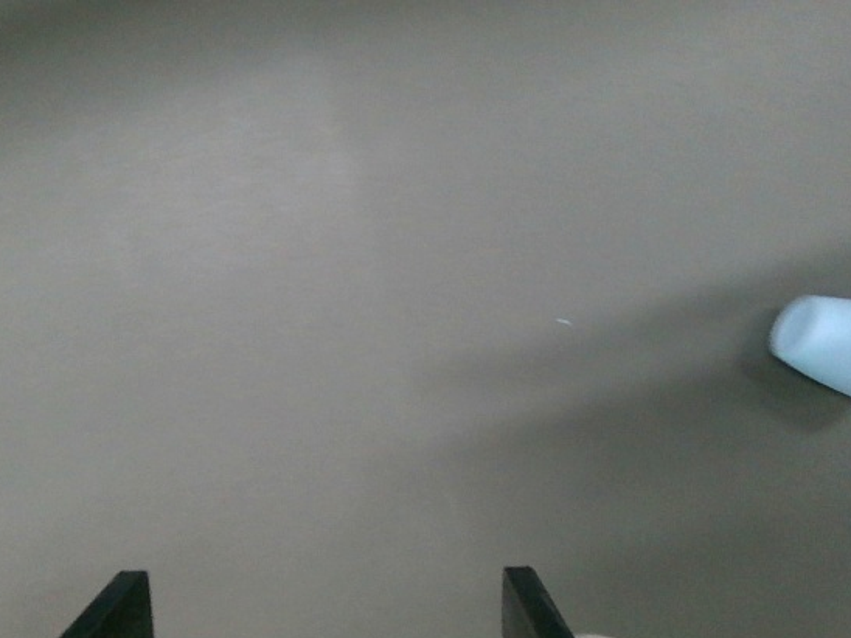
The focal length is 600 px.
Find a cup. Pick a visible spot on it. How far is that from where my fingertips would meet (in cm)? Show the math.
Where the fingertips would meet: at (328, 606), depth ≈ 16.4 cm
Cup: at (820, 343), depth ≈ 45.0 cm
Ahead = object depth − fingertip depth = 45.0 − 16.4 = 28.6 cm
Right of the fingertips ≈ 35.3 cm
Down from the fingertips ≈ -8.9 cm
Straight-line distance = √(ahead² + right² + down²) = √(28.6² + 35.3² + (-8.9)²) = 46.3 cm
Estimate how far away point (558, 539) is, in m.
0.553
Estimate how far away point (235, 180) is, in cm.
49.9
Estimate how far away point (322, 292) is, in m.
0.515
